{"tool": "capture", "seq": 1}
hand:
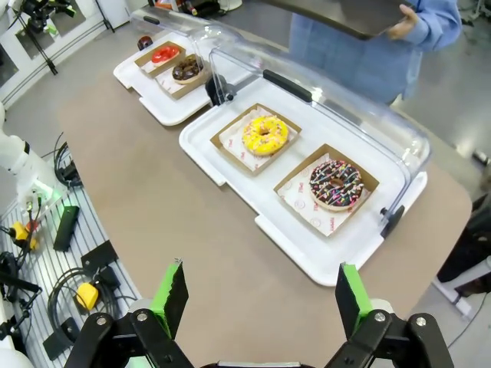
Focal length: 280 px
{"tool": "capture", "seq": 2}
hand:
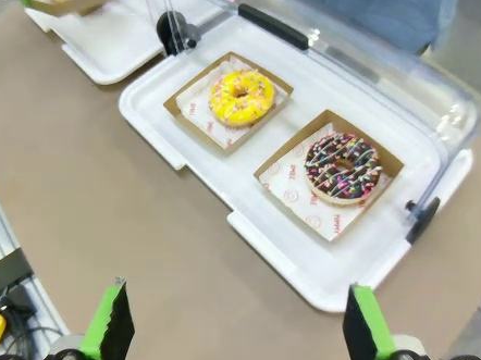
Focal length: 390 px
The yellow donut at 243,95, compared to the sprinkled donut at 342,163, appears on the left side in the image.
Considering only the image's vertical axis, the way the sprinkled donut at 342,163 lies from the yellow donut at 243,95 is down.
